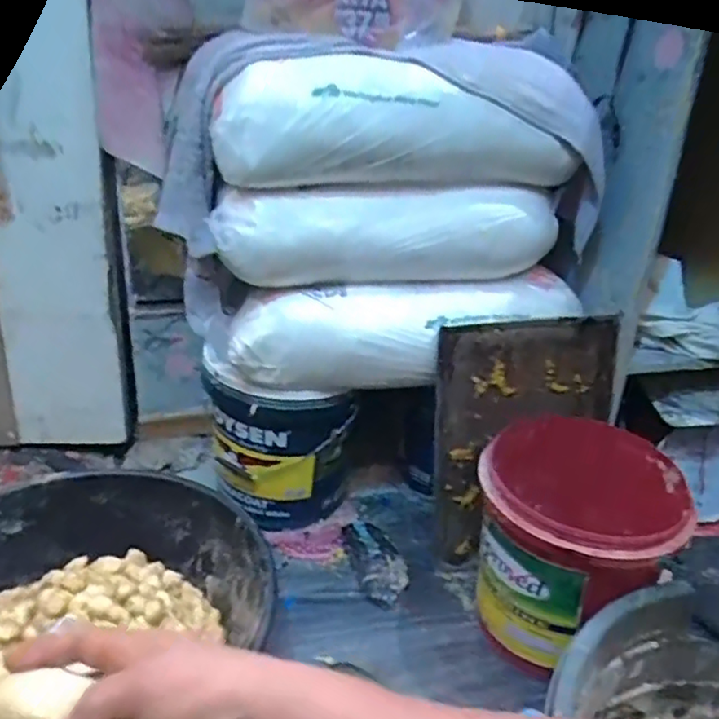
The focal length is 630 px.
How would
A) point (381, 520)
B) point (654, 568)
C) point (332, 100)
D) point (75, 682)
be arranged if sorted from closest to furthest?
point (75, 682), point (654, 568), point (332, 100), point (381, 520)

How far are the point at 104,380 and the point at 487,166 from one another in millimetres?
881

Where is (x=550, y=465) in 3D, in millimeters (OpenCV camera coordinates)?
(307, 170, 1011)

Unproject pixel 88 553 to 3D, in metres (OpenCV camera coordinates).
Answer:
(-0.452, 0.323, 1.049)

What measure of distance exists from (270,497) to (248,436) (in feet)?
0.454

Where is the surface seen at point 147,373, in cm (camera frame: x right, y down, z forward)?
(-45.3, 3.0, 134.3)

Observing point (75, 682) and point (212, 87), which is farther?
point (212, 87)

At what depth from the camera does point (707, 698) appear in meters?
0.858

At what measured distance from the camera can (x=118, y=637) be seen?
0.357 meters

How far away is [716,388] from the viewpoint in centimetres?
113.4

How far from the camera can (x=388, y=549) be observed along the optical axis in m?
1.147

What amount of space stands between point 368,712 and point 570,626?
2.090ft

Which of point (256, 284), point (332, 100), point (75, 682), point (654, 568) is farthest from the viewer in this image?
point (256, 284)

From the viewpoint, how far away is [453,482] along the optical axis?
3.511 feet

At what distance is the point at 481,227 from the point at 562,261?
217 mm

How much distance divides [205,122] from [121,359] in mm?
593

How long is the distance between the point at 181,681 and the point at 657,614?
2.281ft

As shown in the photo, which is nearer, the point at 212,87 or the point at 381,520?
the point at 212,87

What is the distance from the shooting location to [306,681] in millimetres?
331

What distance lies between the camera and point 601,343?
1.069 meters

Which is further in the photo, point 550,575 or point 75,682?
point 550,575

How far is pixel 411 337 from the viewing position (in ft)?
3.275

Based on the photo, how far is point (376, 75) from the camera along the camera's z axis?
0.925m
